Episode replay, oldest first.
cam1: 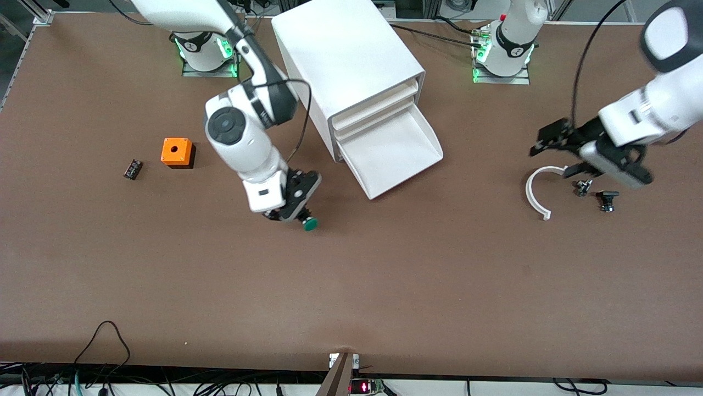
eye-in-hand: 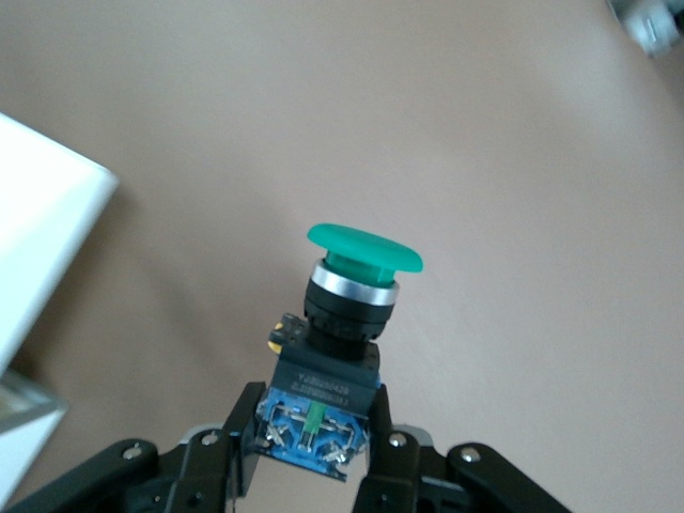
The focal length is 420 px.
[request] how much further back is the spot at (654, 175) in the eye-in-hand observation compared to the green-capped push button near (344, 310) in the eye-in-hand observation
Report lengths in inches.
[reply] 8
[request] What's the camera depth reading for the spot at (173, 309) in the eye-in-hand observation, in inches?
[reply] 13
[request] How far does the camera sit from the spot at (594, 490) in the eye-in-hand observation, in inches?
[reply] 13
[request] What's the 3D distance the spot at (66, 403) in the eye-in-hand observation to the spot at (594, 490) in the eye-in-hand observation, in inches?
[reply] 17
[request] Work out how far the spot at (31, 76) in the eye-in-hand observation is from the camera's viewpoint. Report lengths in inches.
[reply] 14
